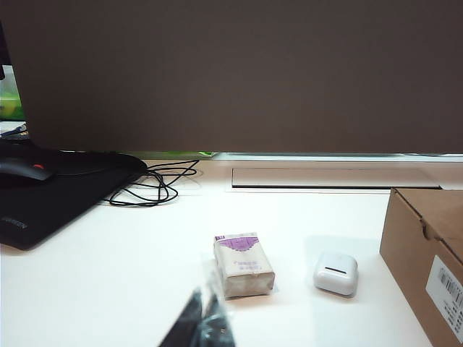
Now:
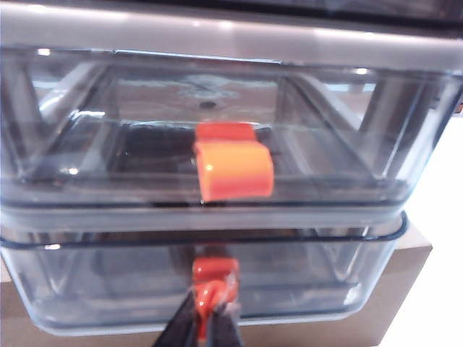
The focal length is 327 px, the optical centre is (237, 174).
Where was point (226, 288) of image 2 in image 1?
out of view
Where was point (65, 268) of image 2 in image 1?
out of view
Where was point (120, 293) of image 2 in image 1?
out of view
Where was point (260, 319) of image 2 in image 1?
out of view
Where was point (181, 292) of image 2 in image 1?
out of view
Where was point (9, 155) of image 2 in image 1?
out of view
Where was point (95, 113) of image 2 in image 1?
out of view
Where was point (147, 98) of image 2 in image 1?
out of view
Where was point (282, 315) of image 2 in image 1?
out of view
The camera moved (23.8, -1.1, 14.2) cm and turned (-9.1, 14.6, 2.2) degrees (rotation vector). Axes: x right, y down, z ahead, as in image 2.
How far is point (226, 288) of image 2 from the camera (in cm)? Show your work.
Same point in image 1: out of view, so can't triangulate
Estimated depth: about 11.0 cm
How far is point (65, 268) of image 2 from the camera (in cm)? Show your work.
Same point in image 1: out of view, so can't triangulate
Estimated depth: about 11.3 cm
